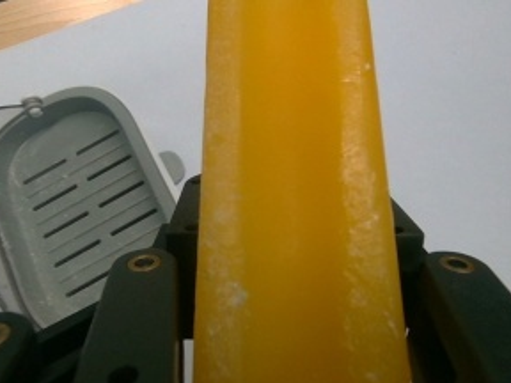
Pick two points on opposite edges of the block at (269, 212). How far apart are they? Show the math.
Actual span ≈ 3.7 cm
Opposite edges: (201, 212), (391, 212)
Span in the image = 391 - 201 = 190 px
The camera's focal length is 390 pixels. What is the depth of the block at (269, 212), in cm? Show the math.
Distance from the camera = focal length · actual span / span in the image = 390 · 3.7 / 190 = 7.6 cm
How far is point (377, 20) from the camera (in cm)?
31.1
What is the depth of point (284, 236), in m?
0.07
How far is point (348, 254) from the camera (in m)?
0.07
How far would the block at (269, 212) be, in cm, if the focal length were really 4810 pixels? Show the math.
Distance from the camera = focal length · actual span / span in the image = 4810 · 3.7 / 190 = 93.7 cm
